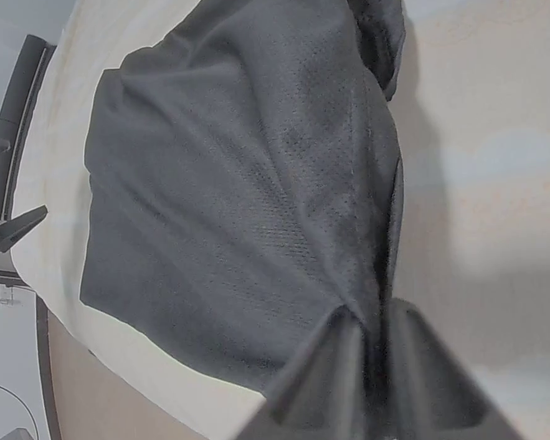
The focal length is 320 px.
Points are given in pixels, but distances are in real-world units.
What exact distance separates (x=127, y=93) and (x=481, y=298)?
10.83 inches

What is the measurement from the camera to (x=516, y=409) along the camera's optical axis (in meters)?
0.083

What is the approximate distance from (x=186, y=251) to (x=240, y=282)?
43mm

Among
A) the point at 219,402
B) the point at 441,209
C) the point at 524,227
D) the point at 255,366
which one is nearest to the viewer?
the point at 524,227

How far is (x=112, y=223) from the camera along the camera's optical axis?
25.1 centimetres

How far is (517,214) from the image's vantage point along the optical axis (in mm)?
86

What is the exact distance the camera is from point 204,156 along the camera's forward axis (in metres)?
0.172

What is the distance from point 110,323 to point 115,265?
81 millimetres

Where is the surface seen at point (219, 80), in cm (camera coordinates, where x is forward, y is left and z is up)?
(16.8, 3.3, 7.4)

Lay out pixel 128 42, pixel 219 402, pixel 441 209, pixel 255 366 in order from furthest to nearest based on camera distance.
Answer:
pixel 128 42
pixel 219 402
pixel 255 366
pixel 441 209

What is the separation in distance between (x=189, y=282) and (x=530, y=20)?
20.5cm

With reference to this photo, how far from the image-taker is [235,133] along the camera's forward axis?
0.156 m

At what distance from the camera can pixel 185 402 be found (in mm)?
213

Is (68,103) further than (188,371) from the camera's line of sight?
Yes

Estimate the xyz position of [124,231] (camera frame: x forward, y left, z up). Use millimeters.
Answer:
(238, 109, -11)

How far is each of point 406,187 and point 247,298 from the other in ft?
0.284

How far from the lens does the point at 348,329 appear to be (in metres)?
0.082

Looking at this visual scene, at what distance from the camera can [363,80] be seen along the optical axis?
106mm

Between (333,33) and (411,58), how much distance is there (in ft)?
0.116

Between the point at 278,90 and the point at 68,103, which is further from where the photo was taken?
the point at 68,103

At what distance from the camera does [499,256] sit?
0.296 ft

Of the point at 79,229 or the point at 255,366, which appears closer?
the point at 255,366

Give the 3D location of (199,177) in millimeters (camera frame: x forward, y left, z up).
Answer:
(175, 40, 21)
